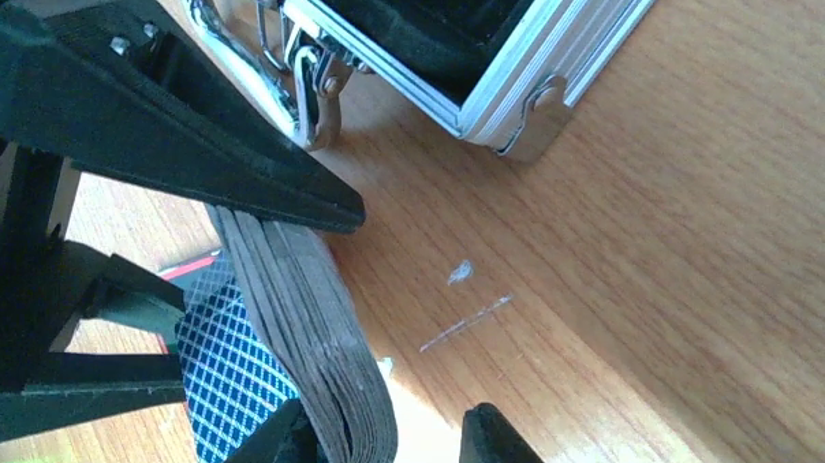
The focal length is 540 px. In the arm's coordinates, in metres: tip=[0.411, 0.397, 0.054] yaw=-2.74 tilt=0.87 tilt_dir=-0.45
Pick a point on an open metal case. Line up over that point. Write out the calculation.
Open metal case: pixel (526, 38)
Spot straight below the gripper: (395, 422)
Offset right in the image ≈ 0.025 m
Offset up in the image ≈ 0.067 m
Image right, in the arm's axes = (cos(yaw), sin(yaw)) = (cos(-2.74), sin(-2.74)) = (-0.920, -0.391)
Image up, in the arm's axes = (-sin(yaw), cos(yaw)) = (0.391, -0.920)
Move = offset right × image right + offset up × image up = 0.025 × (-0.920, -0.391) + 0.067 × (0.391, -0.920) = (0.003, -0.071) m
Target = tip + move = (0.411, 0.397) + (0.003, -0.071) = (0.414, 0.326) m
Distance to move = √(0.003² + (-0.071)²) = 0.071 m
Lined up to begin with (within 0.02 m)? 0.071 ≥ 0.02, so no
